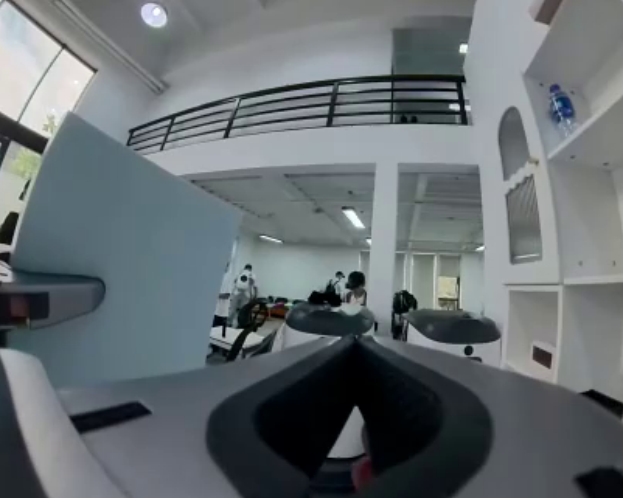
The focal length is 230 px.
Which has more distance from the camera: the point at column 525, row 75 or the point at column 165, row 159?
Probably the point at column 165, row 159.
Report the depth difference of the point at column 490, row 172 with respect to the point at column 542, row 335. (Unit: metres)
0.86 m farther.
Now find how far the point at column 473, row 160 is from the point at column 525, row 75. (Unit: metres)
Straight line: 1.58 m.
